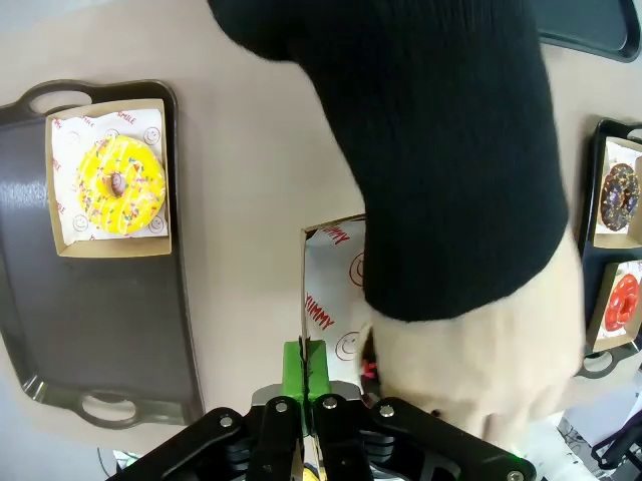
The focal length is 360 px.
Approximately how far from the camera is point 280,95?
0.333 m

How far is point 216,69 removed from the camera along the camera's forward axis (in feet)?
1.045

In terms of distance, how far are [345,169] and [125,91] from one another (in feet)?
0.764

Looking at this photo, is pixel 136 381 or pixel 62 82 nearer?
pixel 62 82

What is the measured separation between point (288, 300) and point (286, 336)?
4.5cm

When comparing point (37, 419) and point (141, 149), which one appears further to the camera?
point (37, 419)

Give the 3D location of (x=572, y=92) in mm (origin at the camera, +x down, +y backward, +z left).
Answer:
(-200, -355, -332)

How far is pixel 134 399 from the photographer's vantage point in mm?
406

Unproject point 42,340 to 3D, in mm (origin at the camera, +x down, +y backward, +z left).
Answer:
(121, -370, 355)

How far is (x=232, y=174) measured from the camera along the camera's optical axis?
0.349 m

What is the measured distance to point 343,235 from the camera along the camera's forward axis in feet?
0.504

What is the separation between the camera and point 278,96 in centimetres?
33.3

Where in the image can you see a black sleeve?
(441, 149)

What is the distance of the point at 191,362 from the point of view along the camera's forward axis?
39.7 cm

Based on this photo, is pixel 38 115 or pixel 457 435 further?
pixel 38 115

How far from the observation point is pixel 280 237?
37.1cm

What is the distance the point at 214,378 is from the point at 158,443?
6.25 inches

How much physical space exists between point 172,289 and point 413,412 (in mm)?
329
